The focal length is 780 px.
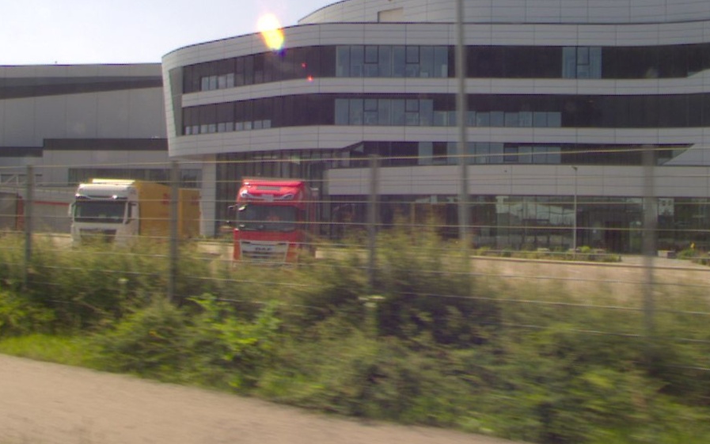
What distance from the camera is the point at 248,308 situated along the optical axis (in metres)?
8.24

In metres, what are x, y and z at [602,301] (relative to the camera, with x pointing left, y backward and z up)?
(-2.06, -6.46, -0.63)

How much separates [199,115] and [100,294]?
69469mm

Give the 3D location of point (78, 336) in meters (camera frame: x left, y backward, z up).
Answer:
(2.94, -8.34, -1.17)

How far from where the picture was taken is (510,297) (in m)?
6.91

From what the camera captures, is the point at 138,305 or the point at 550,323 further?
the point at 138,305

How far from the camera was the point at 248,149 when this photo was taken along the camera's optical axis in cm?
7213

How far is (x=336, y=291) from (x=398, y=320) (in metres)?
0.69

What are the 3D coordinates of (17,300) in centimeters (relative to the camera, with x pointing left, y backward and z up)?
(411, -954, -91)

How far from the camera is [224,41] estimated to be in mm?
73931

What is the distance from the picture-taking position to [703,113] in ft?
210

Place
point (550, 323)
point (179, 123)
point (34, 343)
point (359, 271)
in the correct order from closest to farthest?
point (550, 323) → point (359, 271) → point (34, 343) → point (179, 123)

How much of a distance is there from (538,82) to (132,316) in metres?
61.3

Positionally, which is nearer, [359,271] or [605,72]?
[359,271]

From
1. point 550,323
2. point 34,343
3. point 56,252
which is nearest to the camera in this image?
point 550,323

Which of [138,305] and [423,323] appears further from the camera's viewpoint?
[138,305]

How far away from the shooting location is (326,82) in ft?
221

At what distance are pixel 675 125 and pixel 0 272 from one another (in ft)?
209

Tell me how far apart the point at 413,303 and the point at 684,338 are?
7.60 ft

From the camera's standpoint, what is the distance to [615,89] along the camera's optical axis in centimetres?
6560

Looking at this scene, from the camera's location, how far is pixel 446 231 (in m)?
6.95

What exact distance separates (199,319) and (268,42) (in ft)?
213

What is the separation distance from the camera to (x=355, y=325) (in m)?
7.22
